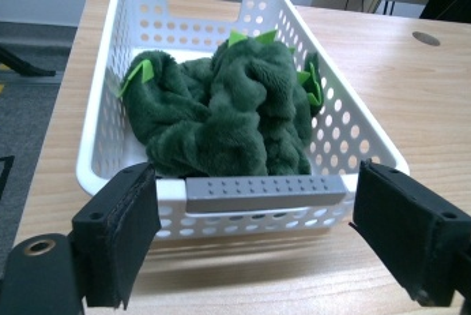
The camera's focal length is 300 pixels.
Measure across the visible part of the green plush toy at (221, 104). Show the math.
Actual span ≈ 14.5 cm
Endpoints: (127, 108), (320, 101)
Span in pixels = √((320 - 127)² + (108 - 101)²) = 193 px
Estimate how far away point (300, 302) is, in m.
0.183
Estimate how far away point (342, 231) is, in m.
0.222
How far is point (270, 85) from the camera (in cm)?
16.5
